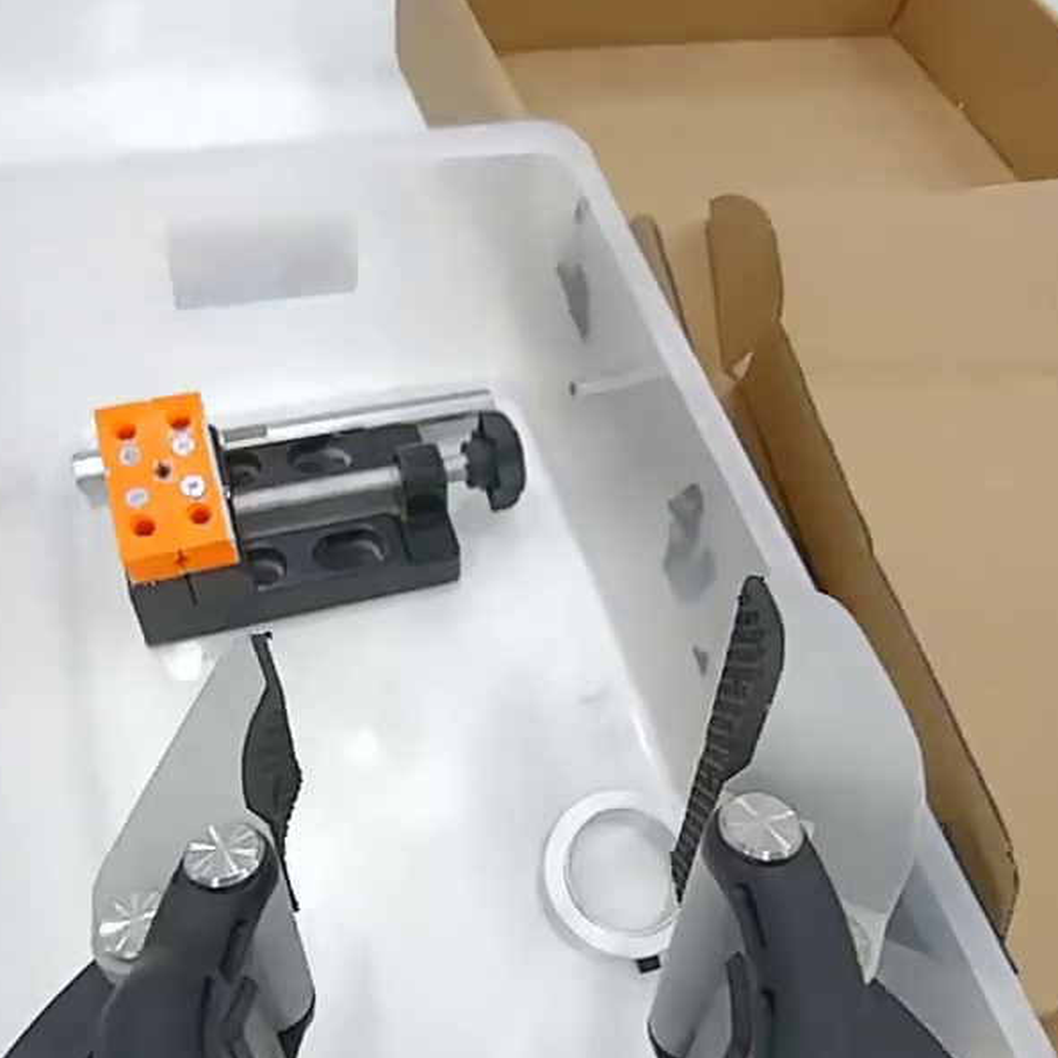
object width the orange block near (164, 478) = 0.031 metres
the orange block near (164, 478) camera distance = 0.251 metres
